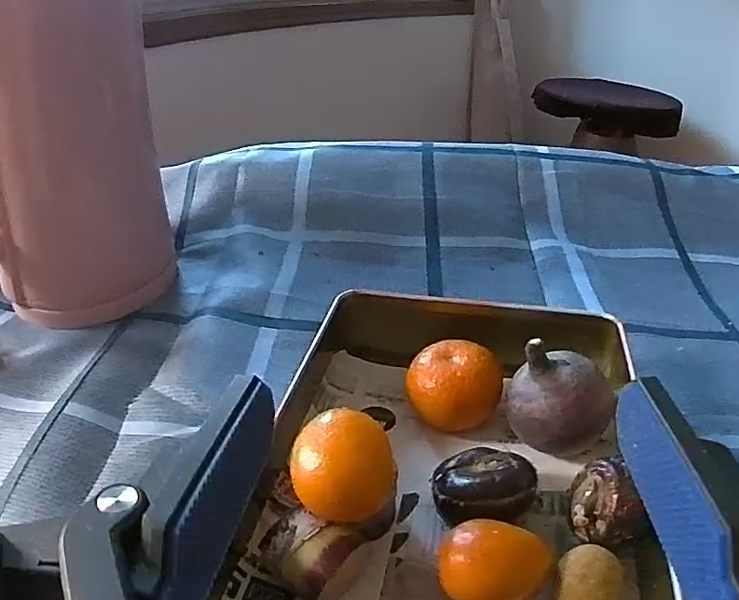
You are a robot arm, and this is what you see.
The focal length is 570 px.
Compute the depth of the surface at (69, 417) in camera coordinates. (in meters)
It's about 0.271 m away.
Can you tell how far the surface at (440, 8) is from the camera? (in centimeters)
Somewhere near 204.8 cm.
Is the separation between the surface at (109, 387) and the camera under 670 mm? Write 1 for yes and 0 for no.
1
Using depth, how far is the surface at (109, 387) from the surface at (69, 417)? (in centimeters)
Roughly 3.2 cm.
